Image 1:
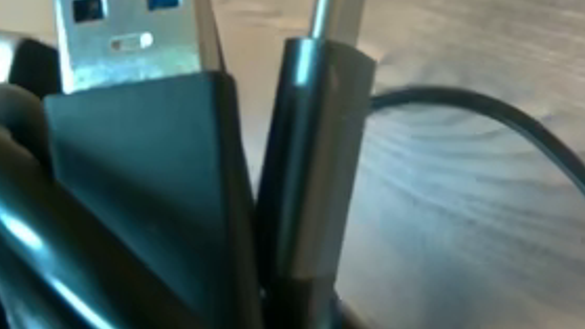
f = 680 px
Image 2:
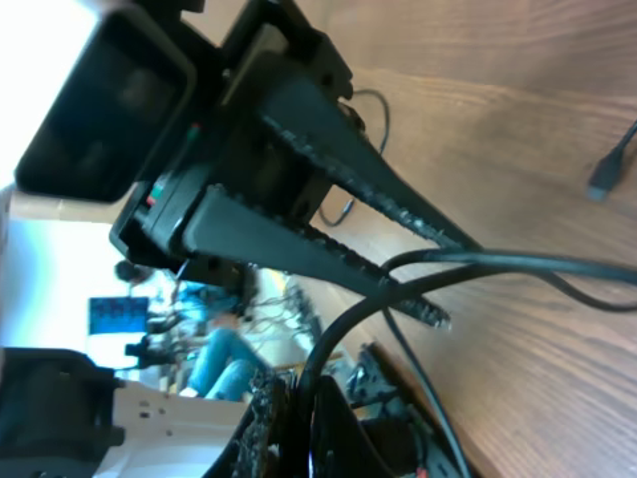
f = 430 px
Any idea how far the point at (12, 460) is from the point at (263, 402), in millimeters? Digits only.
262
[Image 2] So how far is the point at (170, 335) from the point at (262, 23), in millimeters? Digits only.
2940
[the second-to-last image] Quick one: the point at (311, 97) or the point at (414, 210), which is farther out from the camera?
point at (414, 210)
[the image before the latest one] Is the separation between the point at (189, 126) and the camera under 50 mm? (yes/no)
No
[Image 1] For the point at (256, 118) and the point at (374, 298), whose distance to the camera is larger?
point at (256, 118)
